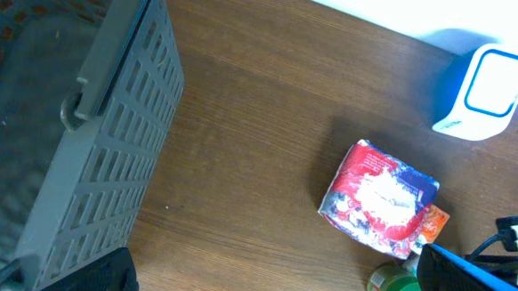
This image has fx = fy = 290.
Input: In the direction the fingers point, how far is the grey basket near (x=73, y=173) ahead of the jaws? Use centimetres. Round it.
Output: I'd say 7 cm.
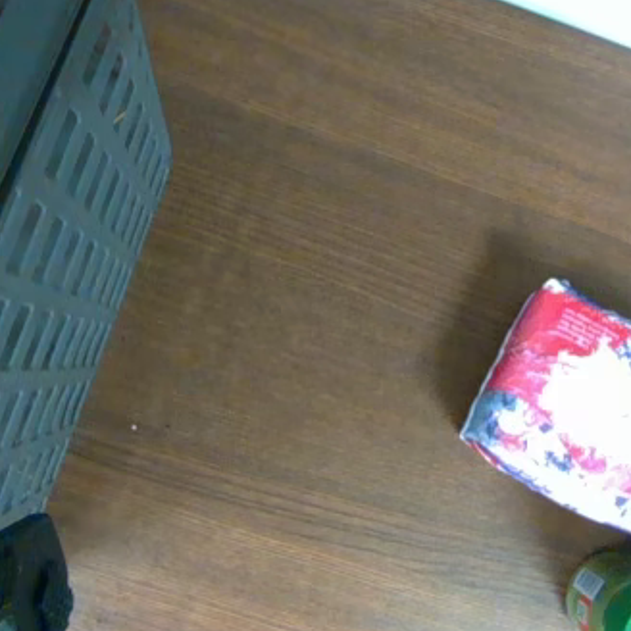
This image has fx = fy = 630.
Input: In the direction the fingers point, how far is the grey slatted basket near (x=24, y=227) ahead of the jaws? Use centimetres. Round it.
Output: I'd say 14 cm.
